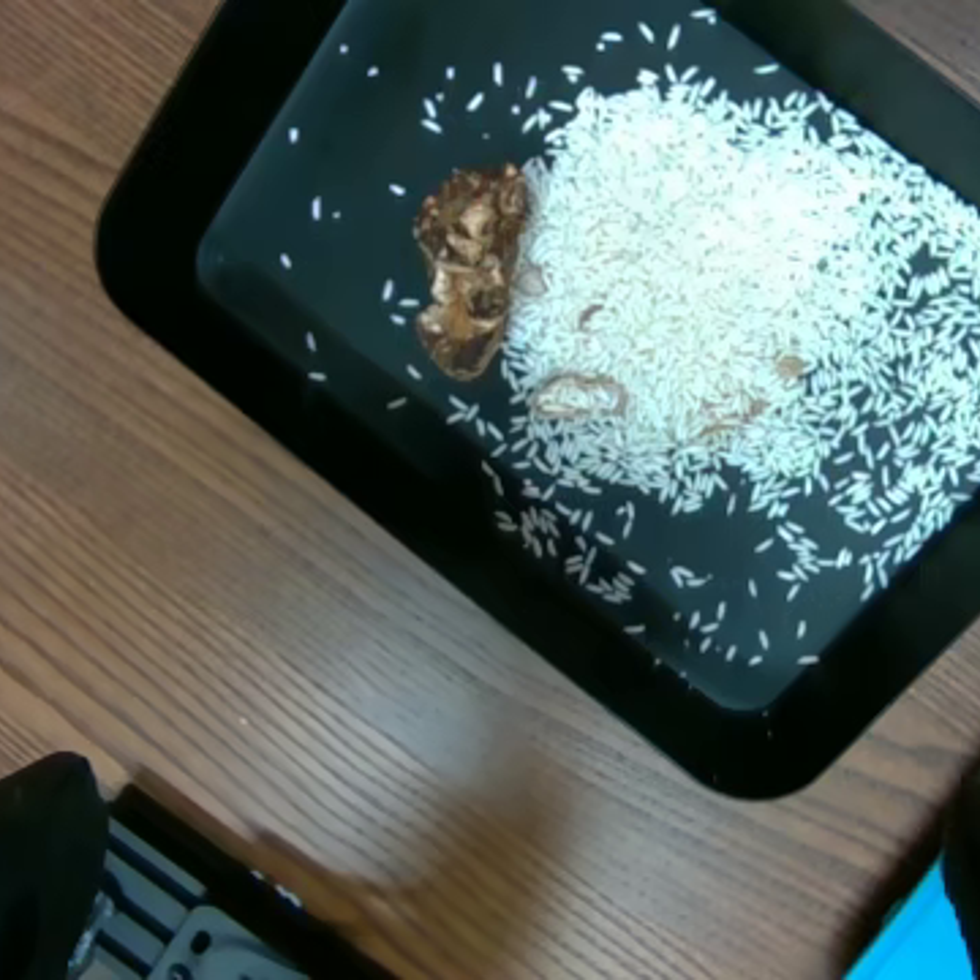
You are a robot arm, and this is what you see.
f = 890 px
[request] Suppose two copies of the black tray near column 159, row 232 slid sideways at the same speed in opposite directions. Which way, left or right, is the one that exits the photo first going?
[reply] left
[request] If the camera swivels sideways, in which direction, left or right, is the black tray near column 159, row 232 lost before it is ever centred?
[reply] right
